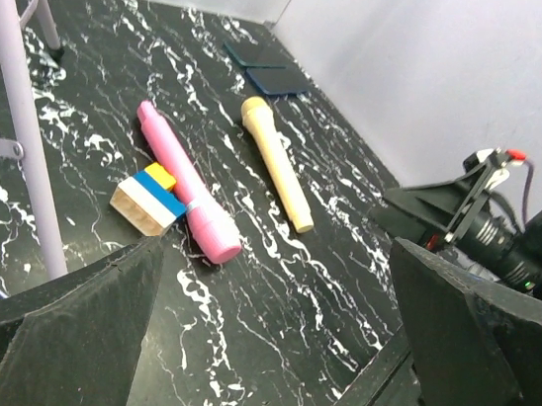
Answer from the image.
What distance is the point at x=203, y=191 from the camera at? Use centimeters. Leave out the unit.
43.7
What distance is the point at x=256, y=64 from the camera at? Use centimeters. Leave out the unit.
78.0
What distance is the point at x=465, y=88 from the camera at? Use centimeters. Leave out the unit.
72.0
